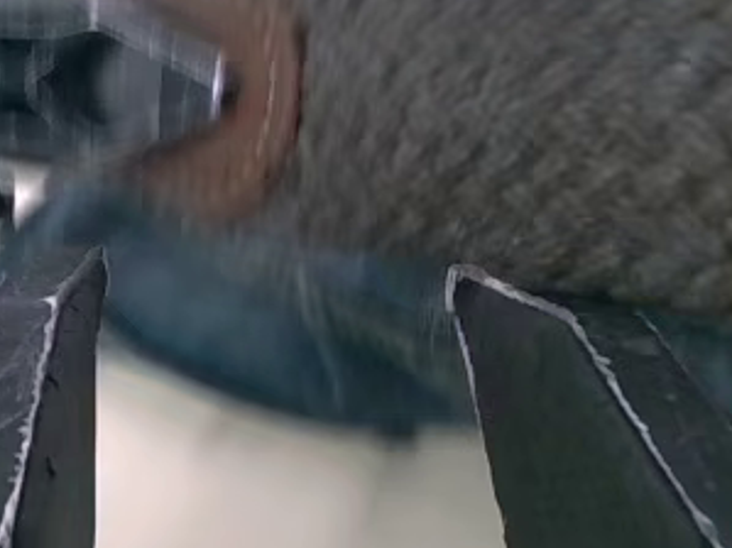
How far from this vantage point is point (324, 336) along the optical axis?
0.249 meters

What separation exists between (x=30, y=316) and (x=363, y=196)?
1.52 inches

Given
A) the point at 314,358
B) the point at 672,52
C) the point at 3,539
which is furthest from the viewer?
the point at 314,358

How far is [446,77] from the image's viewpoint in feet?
0.312

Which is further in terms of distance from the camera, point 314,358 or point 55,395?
point 314,358

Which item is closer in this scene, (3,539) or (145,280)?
(3,539)

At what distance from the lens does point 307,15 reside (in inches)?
4.08

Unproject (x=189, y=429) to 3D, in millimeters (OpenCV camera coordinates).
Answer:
(-49, 43, 271)

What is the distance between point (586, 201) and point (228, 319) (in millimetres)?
187

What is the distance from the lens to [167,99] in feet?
0.362

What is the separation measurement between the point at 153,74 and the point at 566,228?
5.2 cm

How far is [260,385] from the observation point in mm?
254

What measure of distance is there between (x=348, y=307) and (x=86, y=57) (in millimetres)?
139

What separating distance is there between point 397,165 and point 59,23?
0.055 meters

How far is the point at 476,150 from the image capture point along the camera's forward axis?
93 mm

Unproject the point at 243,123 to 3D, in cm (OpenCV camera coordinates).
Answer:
(-1.4, -1.7, 10.6)

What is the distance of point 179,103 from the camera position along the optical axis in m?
0.109

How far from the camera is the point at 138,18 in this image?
114mm

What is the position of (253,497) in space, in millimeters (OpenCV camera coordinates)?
(-29, 56, 247)

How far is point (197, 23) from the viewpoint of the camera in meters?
0.109

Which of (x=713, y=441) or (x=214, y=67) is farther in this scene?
(x=214, y=67)

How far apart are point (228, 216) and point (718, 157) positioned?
0.169ft

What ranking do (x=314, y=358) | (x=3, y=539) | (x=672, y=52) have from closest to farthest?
(x=3, y=539), (x=672, y=52), (x=314, y=358)
